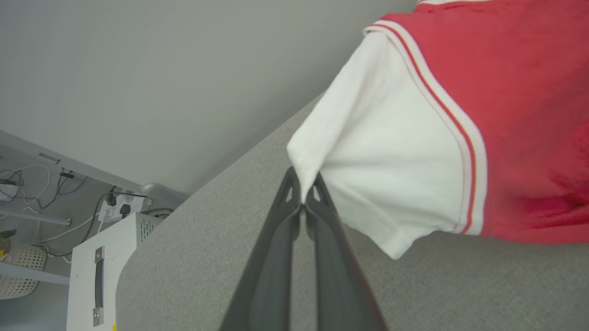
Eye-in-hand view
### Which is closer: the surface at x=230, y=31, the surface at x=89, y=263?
the surface at x=230, y=31

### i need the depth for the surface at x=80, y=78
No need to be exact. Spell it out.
thirty-four centimetres

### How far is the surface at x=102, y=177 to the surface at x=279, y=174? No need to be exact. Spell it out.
forty-three centimetres

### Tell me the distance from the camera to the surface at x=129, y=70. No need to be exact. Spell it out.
thirty-seven centimetres

